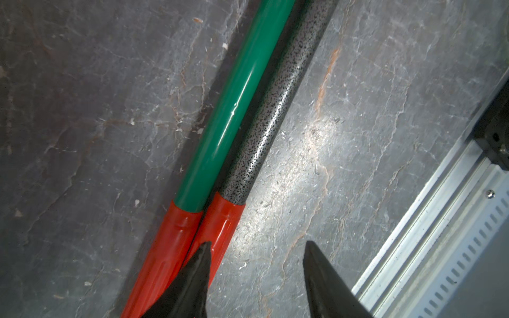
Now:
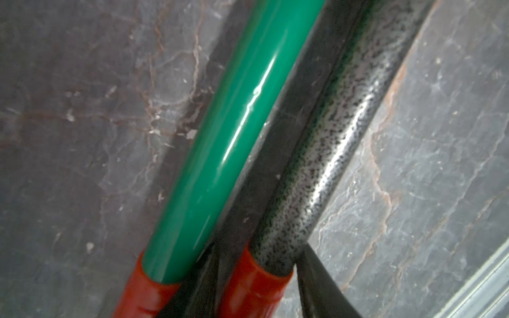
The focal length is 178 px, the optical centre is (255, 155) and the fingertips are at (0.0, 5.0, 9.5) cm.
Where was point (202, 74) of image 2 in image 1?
[206, 97]
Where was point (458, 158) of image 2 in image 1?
[368, 143]
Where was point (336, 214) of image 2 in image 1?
[291, 181]
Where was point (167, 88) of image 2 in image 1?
[186, 105]
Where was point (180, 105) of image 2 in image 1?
[194, 114]
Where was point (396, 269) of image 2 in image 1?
[338, 221]
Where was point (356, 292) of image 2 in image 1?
[312, 238]
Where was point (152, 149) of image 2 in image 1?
[177, 140]
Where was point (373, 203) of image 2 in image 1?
[316, 174]
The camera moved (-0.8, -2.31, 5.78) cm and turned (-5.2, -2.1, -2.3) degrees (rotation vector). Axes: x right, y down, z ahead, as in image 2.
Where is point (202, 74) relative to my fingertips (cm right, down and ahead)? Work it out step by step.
Match in image 1: (206, 97)
Lens distortion: small
With the camera's turn undone = (206, 97) rotated by (5.2, 2.1, 2.3) degrees = (214, 77)
Parallax in x = 214 - 202 = 12 px
Pixels from centre = 214 - 255 = -41 px
Depth = (focal length * move right - pixels from centre * move ahead) / parallax = (178 * (-0.8) - (-41) * 5.78) / 12 = (-142.4 - (-236.98)) / 12 = 94.58 / 12 = 7.9 cm
Right of the camera ≈ -2.4 cm
Down from the camera ≈ -3.4 cm
Offset = (right, down, depth) - fingertips = (-2.4, -3.4, 7.9) - (0.0, 5.0, 9.5) = (-2.4, -8.4, -1.6) cm
Would the fingertips close on that exact spot? no
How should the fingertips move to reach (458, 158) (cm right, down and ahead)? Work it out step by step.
Match in image 1: (368, 143)
Lens distortion: small
With the camera's turn undone = (368, 143) rotated by (5.2, 2.1, 2.3) degrees = (379, 131)
Parallax in x = 379 - 458 = -79 px
Pixels from centre = 379 - 255 = 124 px
Depth = (focal length * move right - pixels from centre * move ahead) / parallax = (178 * (-0.8) - 124 * 5.78) / (-79) = (-142.4 - 716.72) / (-79) = -859.12 / (-79) = 10.9 cm
Right of the camera = (x - centre x) * depth / focal length = (458 - 255) * 10.9 / 178 = 12.4 cm
Down from the camera = (y - centre y) * depth / focal length = (158 - 155) * 10.9 / 178 = 0.2 cm
Offset = (right, down, depth) - fingertips = (12.4, 0.2, 10.9) - (0.0, 5.0, 9.5) = (12.4, -4.8, 1.4) cm
Would the fingertips close on that exact spot? no
